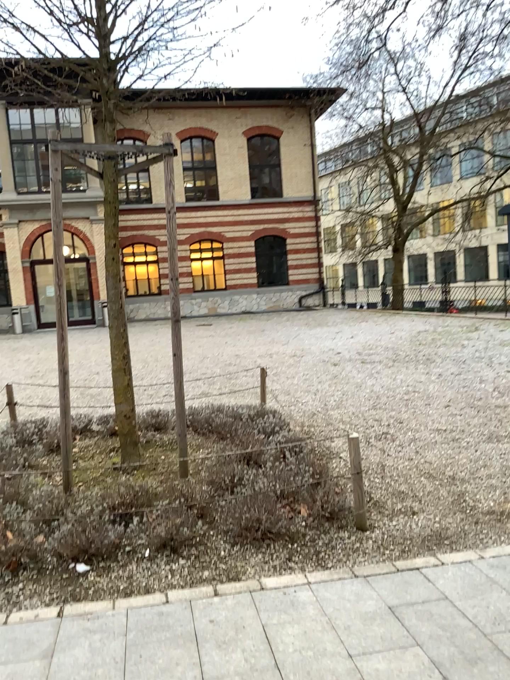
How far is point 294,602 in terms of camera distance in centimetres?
268

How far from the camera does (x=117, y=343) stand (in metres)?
4.42

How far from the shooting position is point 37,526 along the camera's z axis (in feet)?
11.0

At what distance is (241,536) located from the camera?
3.43 metres

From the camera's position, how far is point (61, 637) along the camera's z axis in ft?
8.11

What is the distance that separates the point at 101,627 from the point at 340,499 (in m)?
1.72

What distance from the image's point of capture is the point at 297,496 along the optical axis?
374 centimetres

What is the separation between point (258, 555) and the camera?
320 centimetres

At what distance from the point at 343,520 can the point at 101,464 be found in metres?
1.86

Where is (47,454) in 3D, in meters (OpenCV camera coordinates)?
(-1.61, 0.95, 4.41)

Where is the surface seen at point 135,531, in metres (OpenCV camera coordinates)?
(-0.70, 1.17, 3.33)

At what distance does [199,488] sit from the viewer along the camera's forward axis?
3.80 m

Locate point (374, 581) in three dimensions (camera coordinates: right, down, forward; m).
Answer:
(0.61, 1.26, 2.85)

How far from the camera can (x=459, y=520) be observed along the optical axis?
3.52m

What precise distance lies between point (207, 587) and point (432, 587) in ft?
3.70
